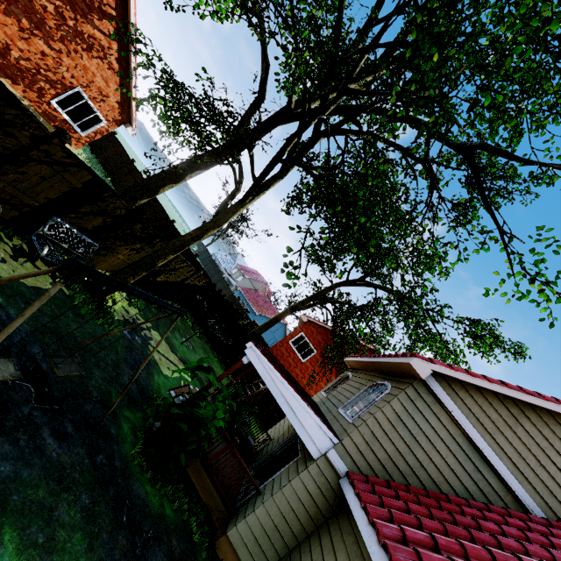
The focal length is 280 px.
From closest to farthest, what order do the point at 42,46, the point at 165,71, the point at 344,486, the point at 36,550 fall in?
the point at 36,550 → the point at 344,486 → the point at 165,71 → the point at 42,46

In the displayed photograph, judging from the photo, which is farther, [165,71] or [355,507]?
[165,71]

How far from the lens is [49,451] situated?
13.8 ft

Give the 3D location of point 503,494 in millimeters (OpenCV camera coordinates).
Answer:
(5045, 4847, 6344)

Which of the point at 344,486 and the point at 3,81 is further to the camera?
the point at 3,81

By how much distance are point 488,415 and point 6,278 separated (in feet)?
30.5

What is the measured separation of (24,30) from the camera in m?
10.1

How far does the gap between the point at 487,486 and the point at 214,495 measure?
6.44 m

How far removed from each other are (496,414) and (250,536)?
21.1ft

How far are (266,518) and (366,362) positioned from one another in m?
6.15

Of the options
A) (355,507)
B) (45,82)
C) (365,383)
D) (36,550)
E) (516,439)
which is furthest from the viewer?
(45,82)

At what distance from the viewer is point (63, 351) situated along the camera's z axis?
5.76 meters

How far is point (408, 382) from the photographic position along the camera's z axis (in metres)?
7.25

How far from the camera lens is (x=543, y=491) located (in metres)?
6.34

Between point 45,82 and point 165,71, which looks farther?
point 45,82

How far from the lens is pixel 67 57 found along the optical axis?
37.4 ft

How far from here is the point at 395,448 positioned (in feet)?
21.8

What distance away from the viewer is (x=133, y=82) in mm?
13289

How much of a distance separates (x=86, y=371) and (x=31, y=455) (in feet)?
7.40

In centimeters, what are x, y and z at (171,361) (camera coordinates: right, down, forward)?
(-415, 308, 1066)

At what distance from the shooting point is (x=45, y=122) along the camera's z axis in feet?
41.8

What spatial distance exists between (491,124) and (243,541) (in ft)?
56.0

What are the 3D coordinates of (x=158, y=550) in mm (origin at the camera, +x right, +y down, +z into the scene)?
(-2113, 4673, 4848)
